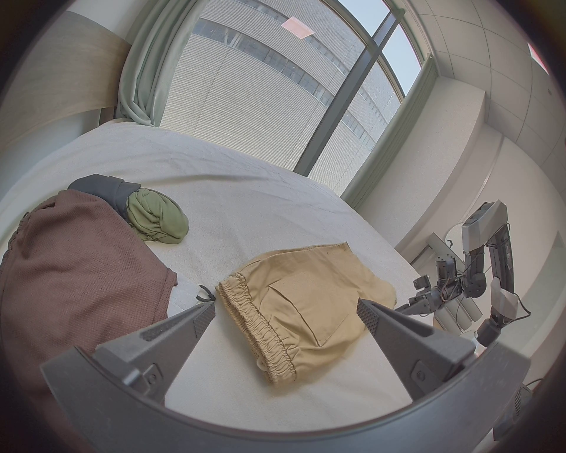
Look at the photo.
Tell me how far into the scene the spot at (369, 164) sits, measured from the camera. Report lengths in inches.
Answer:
63 in
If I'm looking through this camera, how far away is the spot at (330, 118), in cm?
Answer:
123 cm
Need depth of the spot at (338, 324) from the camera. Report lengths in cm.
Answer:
22 cm
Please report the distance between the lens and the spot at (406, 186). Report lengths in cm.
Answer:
161 cm
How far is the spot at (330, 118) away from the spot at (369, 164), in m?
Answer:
0.75 m
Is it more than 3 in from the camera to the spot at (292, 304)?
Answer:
yes
